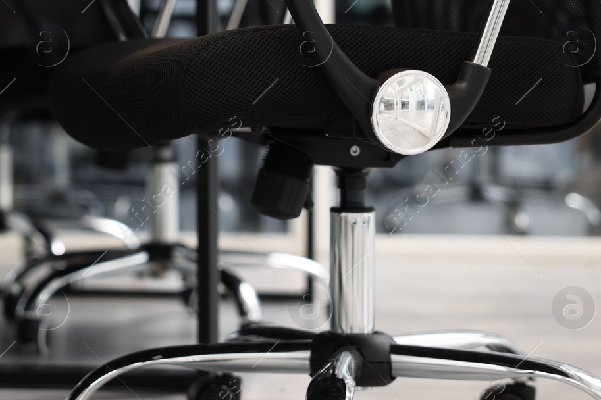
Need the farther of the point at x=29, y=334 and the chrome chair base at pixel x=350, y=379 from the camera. The point at x=29, y=334.
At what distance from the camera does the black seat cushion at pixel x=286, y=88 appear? 1.41 m.
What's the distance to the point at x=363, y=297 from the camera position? 1.57 m.
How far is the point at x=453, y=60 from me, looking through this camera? 1.46 m.
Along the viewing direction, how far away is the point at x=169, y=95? 1.43 m.
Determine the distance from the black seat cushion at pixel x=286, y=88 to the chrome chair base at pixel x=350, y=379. 0.30 m.
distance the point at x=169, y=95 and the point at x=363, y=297 0.31 m.
